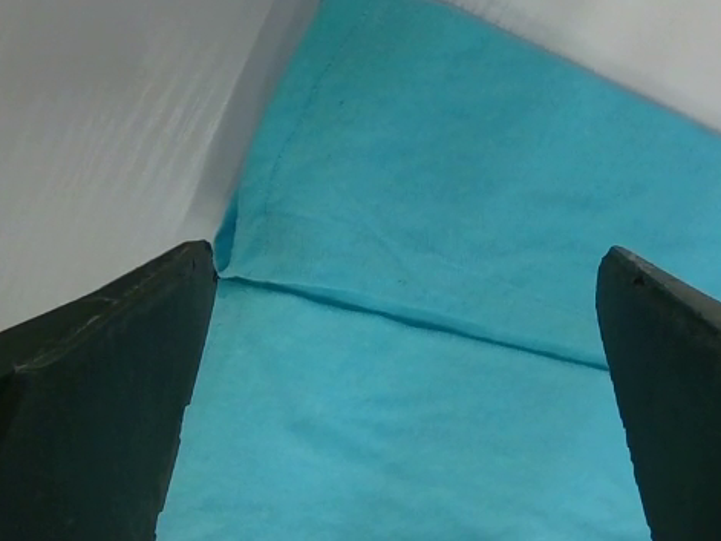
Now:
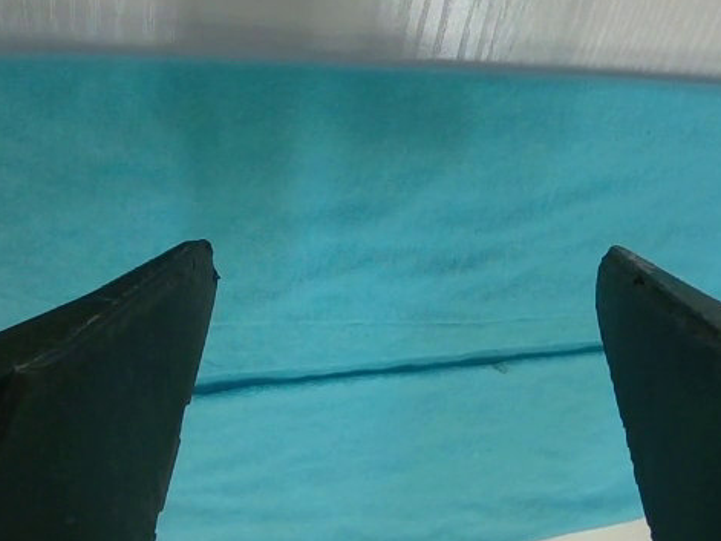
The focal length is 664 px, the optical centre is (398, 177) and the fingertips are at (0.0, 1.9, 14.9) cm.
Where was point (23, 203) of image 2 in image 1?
[392, 115]
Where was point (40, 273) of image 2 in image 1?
[367, 177]
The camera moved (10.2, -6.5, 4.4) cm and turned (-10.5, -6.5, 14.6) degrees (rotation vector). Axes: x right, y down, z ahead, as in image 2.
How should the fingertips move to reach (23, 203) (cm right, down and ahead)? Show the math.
Match in image 1: (392, 115)
Lens distortion: small
With the camera's turn undone = (392, 115) rotated by (10.5, 6.5, -14.6) degrees = (436, -17)
Shift in x = 436 - 23 = 413 px
Pixels from centre = 436 - 398 = 38 px
Depth = (focal length · move right - pixels from centre · move ahead) / shift = (664 · 10.2 - 38 · 4.4) / 413 = (6772.8 - 167.2) / 413 = 6605.6 / 413 = 16.0 cm
Right of the camera = (x - centre x) · depth / focal length = (23 - 398) · 16.0 / 664 = -9.0 cm
Down from the camera = (y - centre y) · depth / focal length = (203 - 177) · 16.0 / 664 = 0.6 cm
From the fingertips = (right, down, depth) - fingertips = (-9.0, 0.6, 16.0) - (0.0, 1.9, 14.9) = (-9.0, -1.3, 1.1) cm
Would closing now pinch that exact spot? no
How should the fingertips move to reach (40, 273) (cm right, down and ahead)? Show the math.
Match in image 1: (367, 177)
Lens distortion: small
With the camera's turn undone = (367, 177) rotated by (10.5, 6.5, -14.6) degrees = (427, 53)
Shift in x = 427 - 40 = 387 px
Pixels from centre = 427 - 398 = 29 px
Depth = (focal length · move right - pixels from centre · move ahead) / shift = (664 · 10.2 - 29 · 4.4) / 387 = (6772.8 - 127.6) / 387 = 6645.2 / 387 = 17.2 cm
Right of the camera = (x - centre x) · depth / focal length = (40 - 398) · 17.2 / 664 = -9.3 cm
Down from the camera = (y - centre y) · depth / focal length = (273 - 177) · 17.2 / 664 = 2.5 cm
From the fingertips = (right, down, depth) - fingertips = (-9.3, 2.5, 17.2) - (0.0, 1.9, 14.9) = (-9.3, 0.6, 2.3) cm
Would closing now pinch that exact spot? no
